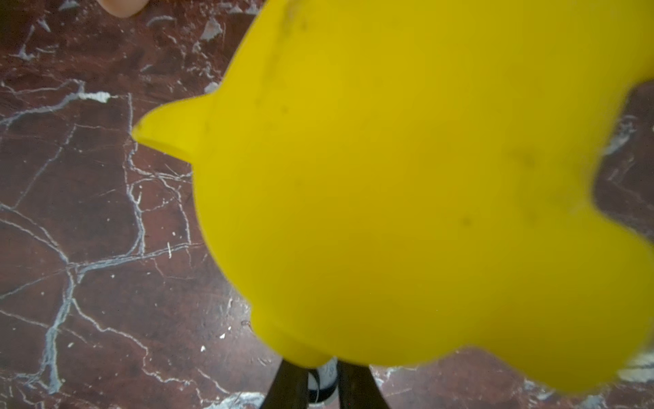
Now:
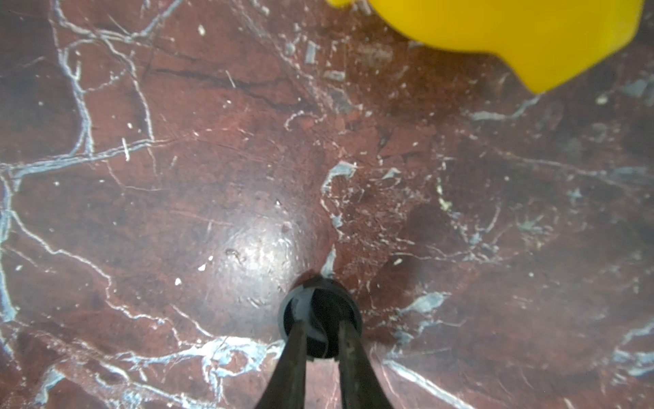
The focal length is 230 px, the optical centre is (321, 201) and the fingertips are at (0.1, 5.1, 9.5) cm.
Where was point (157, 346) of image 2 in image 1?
[182, 406]
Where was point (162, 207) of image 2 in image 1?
[194, 290]
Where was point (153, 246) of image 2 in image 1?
[185, 321]
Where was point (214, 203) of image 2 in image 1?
[233, 286]
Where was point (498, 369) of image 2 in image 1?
[448, 403]
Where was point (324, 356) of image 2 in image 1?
[316, 401]
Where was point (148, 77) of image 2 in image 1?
[189, 202]
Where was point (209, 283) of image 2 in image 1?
[228, 348]
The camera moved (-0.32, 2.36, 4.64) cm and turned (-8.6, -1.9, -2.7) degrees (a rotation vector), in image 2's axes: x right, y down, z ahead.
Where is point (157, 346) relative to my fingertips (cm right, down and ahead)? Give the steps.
Match in image 1: (182, 406)
Lens distortion: small
Without the rotation = (182, 406) rotated by (8.6, 1.9, 2.7) degrees = (199, 343)
Parallax in x = 199 - 157 = 42 px
Pixels from centre = 199 - 321 = -122 px
Depth = (focal length * move right - pixels from centre * move ahead) / parallax = (230 * (-0.32) - (-122) * 4.64) / 42 = (-73.6 - (-566.08)) / 42 = 492.48 / 42 = 11.7 cm
Right of the camera ~ -8.3 cm
Down from the camera ~ 6.9 cm
From the fingertips = (right, down, depth) - fingertips = (-8.3, 6.9, 11.7) - (0.1, 5.1, 9.5) = (-8.4, 1.8, 2.2) cm
Between the fingers? no
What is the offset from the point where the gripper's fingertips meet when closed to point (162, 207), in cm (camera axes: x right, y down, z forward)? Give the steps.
Match in image 1: (194, 290)
Lens distortion: small
Without the rotation = (194, 290) rotated by (8.6, 1.9, 2.7) degrees = (206, 246)
Parallax in x = 206 - 162 = 44 px
Pixels from centre = 206 - 321 = -115 px
Depth = (focal length * move right - pixels from centre * move ahead) / parallax = (230 * (-0.32) - (-115) * 4.64) / 44 = (-73.6 - (-533.6)) / 44 = 460 / 44 = 10.5 cm
Right of the camera = (x - centre x) * depth / focal length = (162 - 321) * 10.5 / 230 = -7.3 cm
Down from the camera = (y - centre y) * depth / focal length = (207 - 201) * 10.5 / 230 = 0.3 cm
From the fingertips = (right, down, depth) - fingertips = (-7.3, 0.3, 10.5) - (0.1, 5.1, 9.5) = (-7.4, -4.8, 1.0) cm
Between the fingers? no
